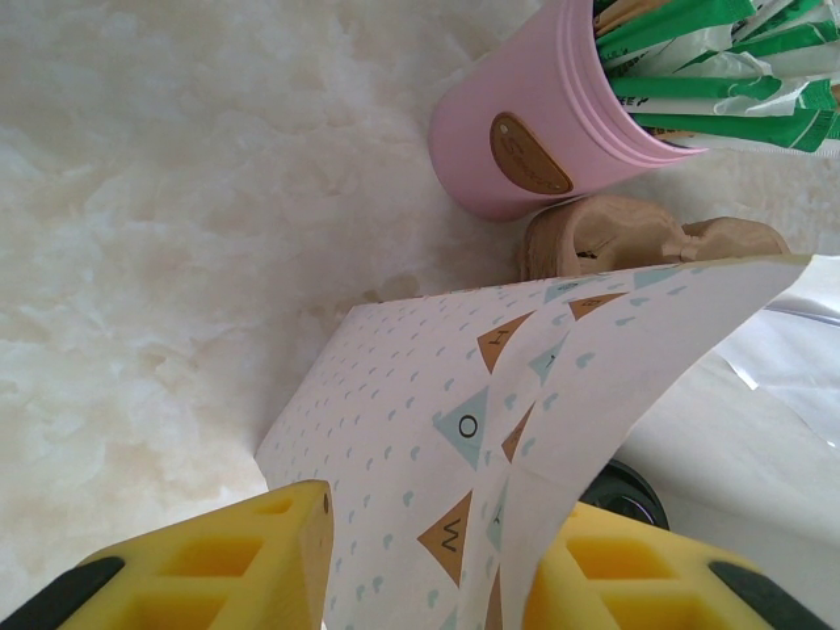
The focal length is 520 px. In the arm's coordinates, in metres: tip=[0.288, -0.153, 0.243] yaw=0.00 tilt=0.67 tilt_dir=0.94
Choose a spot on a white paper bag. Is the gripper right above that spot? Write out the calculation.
White paper bag: pixel (394, 433)
Going straight down, the gripper lands at: (249, 402)
Offset right in the picture: about 0.024 m
Offset up in the picture: about 0.004 m
Picture right, in the arm's axes = (cos(yaw), sin(yaw)) = (cos(0.00), sin(0.00)) = (1.000, 0.000)
Picture up, in the arm's axes = (-sin(yaw), cos(yaw)) = (0.000, 1.000)
Move = offset right * picture right + offset up * picture up = 0.024 * (1.000, 0.000) + 0.004 * (0.000, 1.000) = (0.024, 0.004) m
Goal = tip + move = (0.288, -0.153) + (0.024, 0.004) = (0.312, -0.149) m
Distance to move = sqrt(0.024^2 + 0.004^2) = 0.024 m
Lined up (within 0.02 m)? 0.024 >= 0.02, so no
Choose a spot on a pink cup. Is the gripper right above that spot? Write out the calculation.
Pink cup: pixel (525, 131)
Going straight down, the gripper lands at: (249, 402)
Offset right in the picture: about 0.121 m
Offset up in the picture: about 0.145 m
Picture right, in the arm's axes = (cos(yaw), sin(yaw)) = (cos(0.00), sin(0.00)) = (1.000, 0.000)
Picture up, in the arm's axes = (-sin(yaw), cos(yaw)) = (0.000, 1.000)
Move = offset right * picture right + offset up * picture up = 0.121 * (1.000, 0.000) + 0.145 * (0.000, 1.000) = (0.121, 0.145) m
Goal = tip + move = (0.288, -0.153) + (0.121, 0.145) = (0.409, -0.008) m
Distance to move = sqrt(0.121^2 + 0.145^2) = 0.189 m
Lined up (within 0.02 m)? 0.189 >= 0.02, so no
